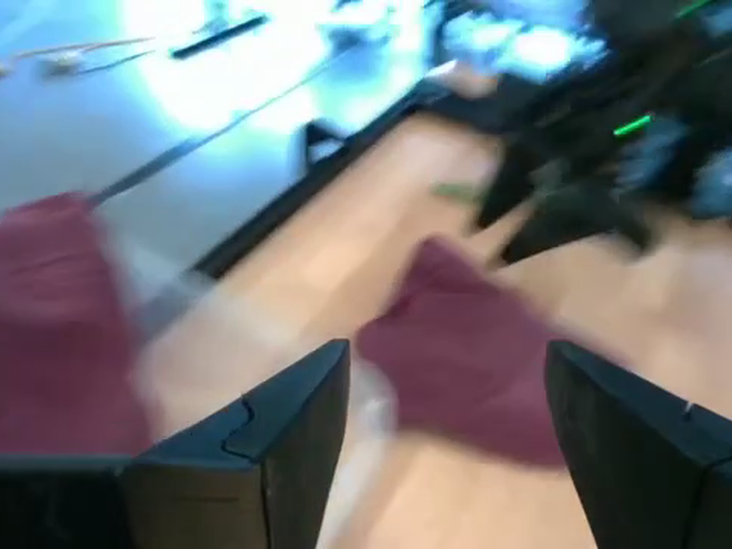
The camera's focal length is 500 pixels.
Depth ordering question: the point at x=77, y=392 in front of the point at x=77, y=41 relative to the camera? yes
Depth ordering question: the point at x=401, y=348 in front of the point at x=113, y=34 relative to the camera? yes
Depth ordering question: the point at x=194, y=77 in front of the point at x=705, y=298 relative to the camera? no
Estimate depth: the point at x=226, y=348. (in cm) approximately 42.7 centimetres
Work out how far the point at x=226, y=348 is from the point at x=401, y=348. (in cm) approximately 15.0 centimetres
